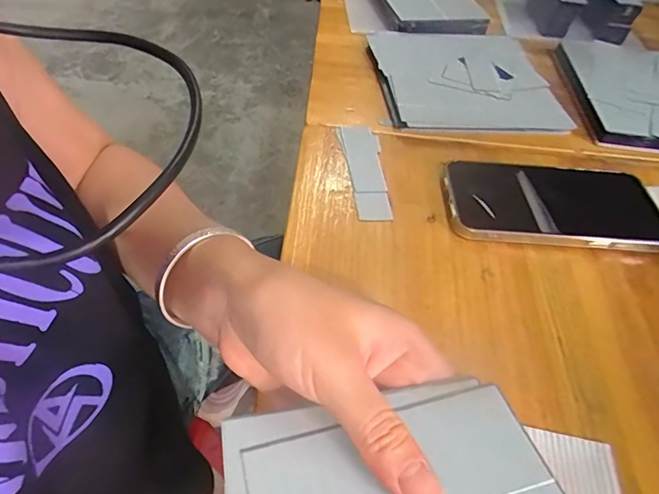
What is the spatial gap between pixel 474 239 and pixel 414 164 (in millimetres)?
87

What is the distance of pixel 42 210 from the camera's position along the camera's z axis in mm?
193

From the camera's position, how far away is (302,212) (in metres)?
0.332

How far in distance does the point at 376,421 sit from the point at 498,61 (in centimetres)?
42.2

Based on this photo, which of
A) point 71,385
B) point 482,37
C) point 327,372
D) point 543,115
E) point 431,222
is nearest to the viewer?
point 327,372

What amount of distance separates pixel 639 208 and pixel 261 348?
345 millimetres

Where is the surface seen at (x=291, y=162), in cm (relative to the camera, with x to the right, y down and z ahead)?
(-13.5, -29.2, 152.2)

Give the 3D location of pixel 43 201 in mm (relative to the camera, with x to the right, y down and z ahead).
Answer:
(-132, -21, 193)

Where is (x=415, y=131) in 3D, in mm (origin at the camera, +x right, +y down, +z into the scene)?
(75, -102, 398)

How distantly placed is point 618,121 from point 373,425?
41.3 cm

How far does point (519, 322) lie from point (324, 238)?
139 mm

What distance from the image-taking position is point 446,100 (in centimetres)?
42.9

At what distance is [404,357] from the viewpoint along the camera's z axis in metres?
0.189

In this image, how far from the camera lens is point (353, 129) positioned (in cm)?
39.9

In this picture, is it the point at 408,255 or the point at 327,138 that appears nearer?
the point at 408,255

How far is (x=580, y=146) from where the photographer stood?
41.7cm

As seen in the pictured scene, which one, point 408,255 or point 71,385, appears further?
point 408,255

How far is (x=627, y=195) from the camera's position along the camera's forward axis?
37.6 centimetres

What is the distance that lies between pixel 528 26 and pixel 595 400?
0.463 m

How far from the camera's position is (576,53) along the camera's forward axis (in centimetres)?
54.4

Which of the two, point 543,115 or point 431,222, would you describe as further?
point 543,115

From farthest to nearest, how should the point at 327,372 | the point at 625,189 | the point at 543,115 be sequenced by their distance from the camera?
the point at 543,115, the point at 625,189, the point at 327,372

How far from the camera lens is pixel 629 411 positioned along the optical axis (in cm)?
26.6
